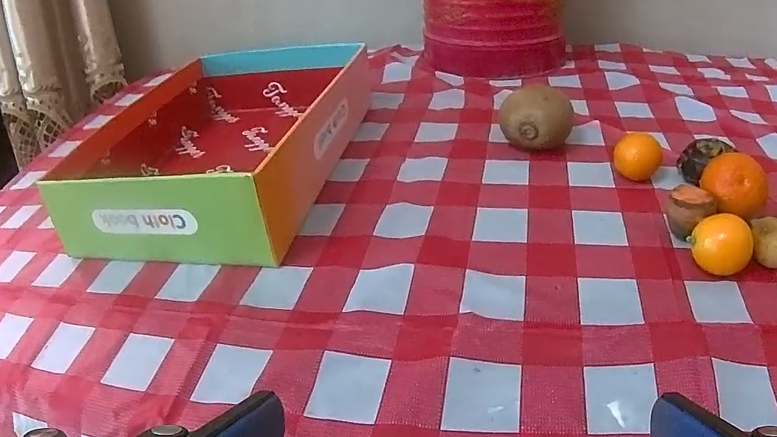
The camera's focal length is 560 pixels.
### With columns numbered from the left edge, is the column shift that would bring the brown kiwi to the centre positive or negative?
negative

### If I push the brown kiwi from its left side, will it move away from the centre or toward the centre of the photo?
away from the centre

